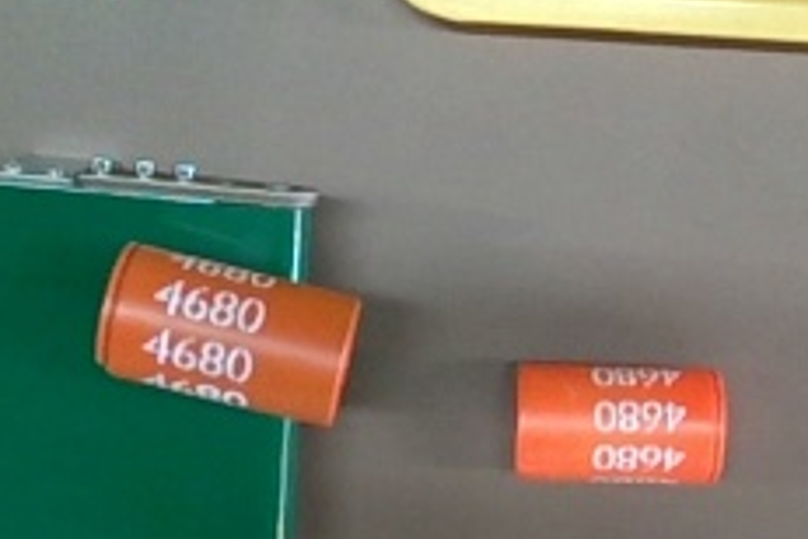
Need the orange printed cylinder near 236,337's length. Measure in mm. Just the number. 84
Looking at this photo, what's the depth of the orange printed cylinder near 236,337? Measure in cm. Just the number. 46.0
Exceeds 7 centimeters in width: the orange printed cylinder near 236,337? no
